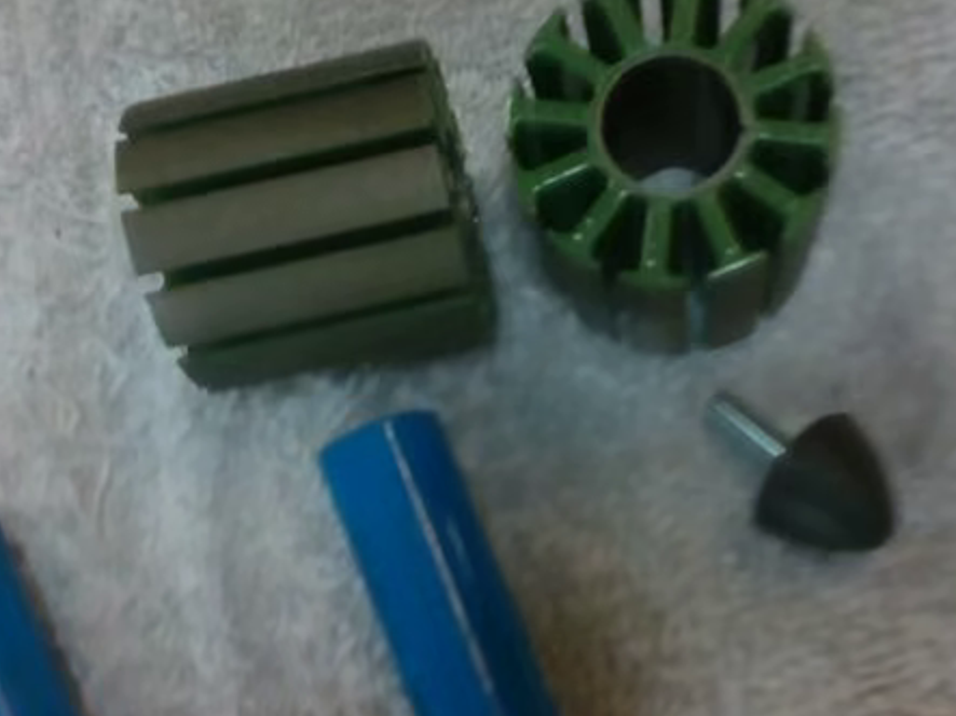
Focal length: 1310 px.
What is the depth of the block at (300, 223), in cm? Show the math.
Physical span ~ 3.9 cm
Edge pixels: (268, 74), (331, 367)
Span in the image = sqrt((331 - 268)**2 + (367 - 74)**2) = 300 px
Distance = focal length * physical span / span in the image = 1310 * 3.9 / 300 = 17.0 cm
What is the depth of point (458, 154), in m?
0.181
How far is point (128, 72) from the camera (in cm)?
20.6
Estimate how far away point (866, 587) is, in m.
0.183
